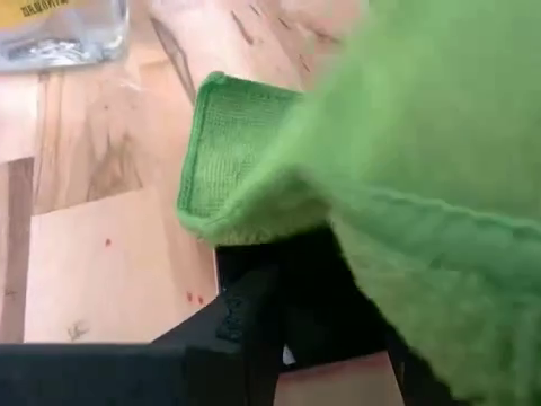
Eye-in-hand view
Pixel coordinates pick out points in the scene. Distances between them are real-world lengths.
Q1. What's the distance between point x=274, y=382 and point x=302, y=77? Roughly is fine. Reply in plain English.
A1. They're about 14cm apart.

Q2. What's the distance between point x=269, y=307 and point x=291, y=249? Roughly is fine. Reply in plain English.
A2. They're about 3cm apart.

Q3. What's the distance between point x=313, y=65 and point x=113, y=120? Roughly is fine. Reply in plain English.
A3. They're about 10cm apart.

Q4. Point x=142, y=148 nearer to the lens than point x=291, y=249?
A4. no

Q5. delta depth point x=113, y=120 vs point x=274, y=382? Roughly is fine. Reply in plain English.
A5. That's about 8cm.

Q6. quick q: point x=313, y=65 under 40cm from the cam?
A6. yes

Q7. From the camera's point of view, is point x=269, y=307 or point x=302, y=77 farther away? Reply in plain English.
A7. Point x=302, y=77, it's more distant.

